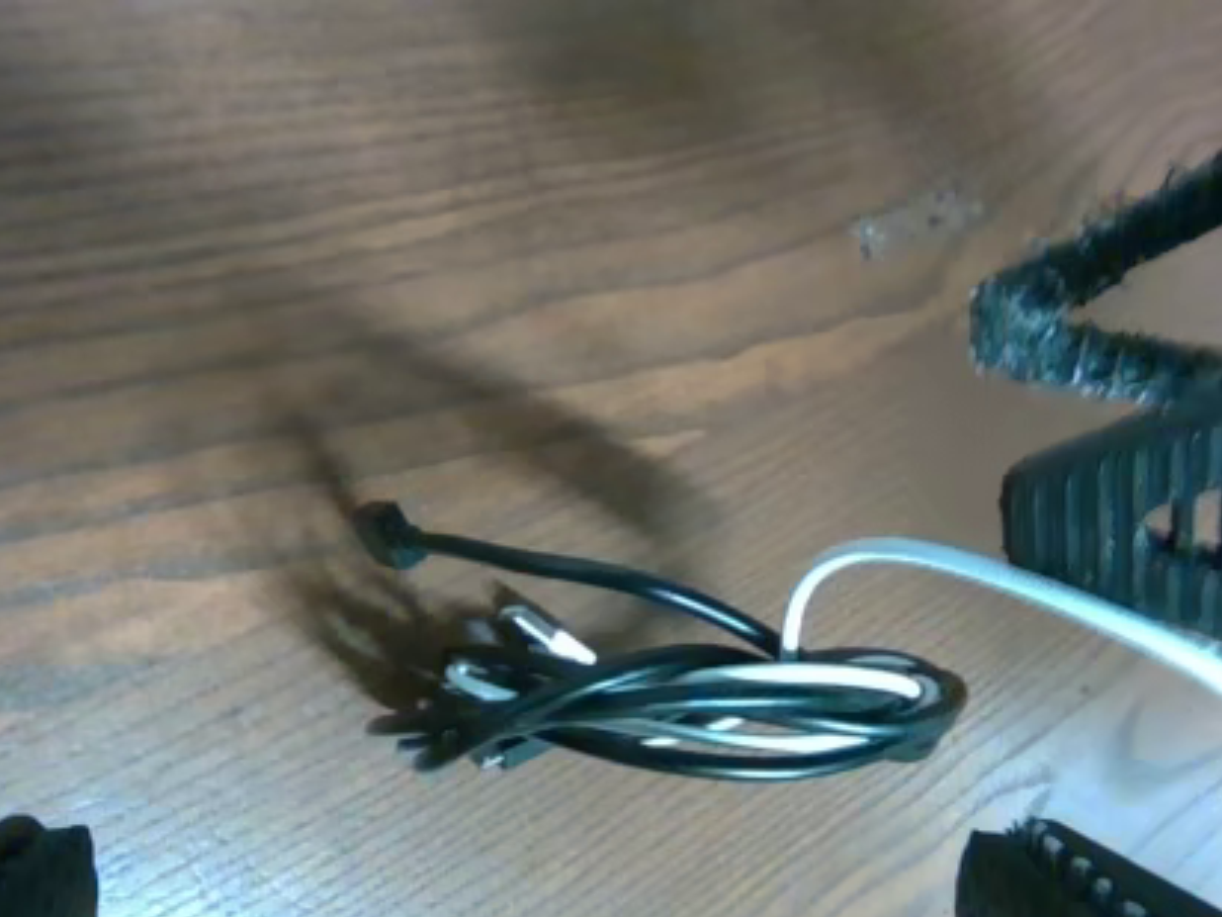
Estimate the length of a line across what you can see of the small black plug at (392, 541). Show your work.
Physical size ≈ 1.9 cm
Edge pixels: (363, 507), (413, 566)
Size in pixels = √((413 − 363)² + (566 − 507)²) = 77 px
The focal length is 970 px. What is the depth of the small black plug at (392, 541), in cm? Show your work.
Depth = focal length × physical size / size in pixels = 970 × 1.9 / 77 = 23.9 cm
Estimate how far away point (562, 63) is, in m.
0.287
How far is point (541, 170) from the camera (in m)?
0.279
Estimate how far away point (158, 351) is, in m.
0.219
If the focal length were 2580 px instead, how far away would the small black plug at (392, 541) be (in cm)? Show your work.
Depth = focal length × physical size / size in pixels = 2580 × 1.9 / 77 = 63.7 cm
